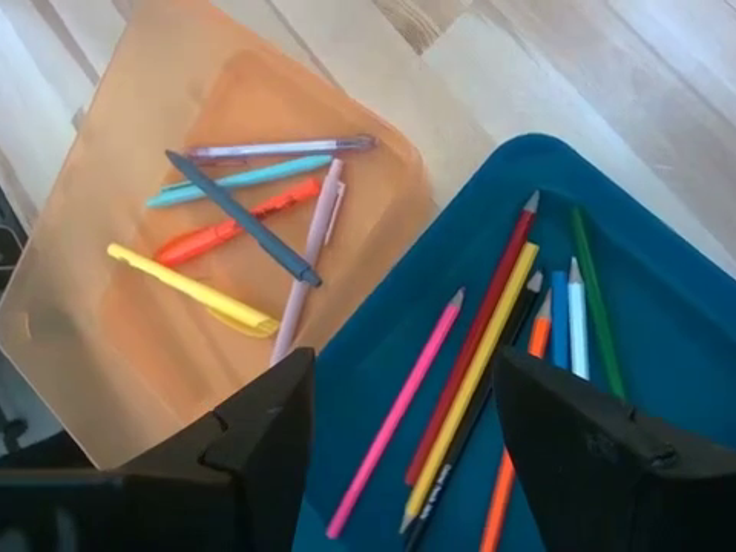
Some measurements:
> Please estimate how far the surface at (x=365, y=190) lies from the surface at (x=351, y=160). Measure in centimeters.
Around 2.0 centimeters.
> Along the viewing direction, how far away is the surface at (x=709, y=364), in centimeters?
It's roughly 22.8 centimeters from the lens.
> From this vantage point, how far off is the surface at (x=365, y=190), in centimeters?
It's roughly 28.7 centimeters from the lens.
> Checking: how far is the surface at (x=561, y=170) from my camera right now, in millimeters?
That's 213 millimeters.
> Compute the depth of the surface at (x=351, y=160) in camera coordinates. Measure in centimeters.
28.9 centimeters or so.
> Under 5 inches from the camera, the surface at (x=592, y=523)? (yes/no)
Yes
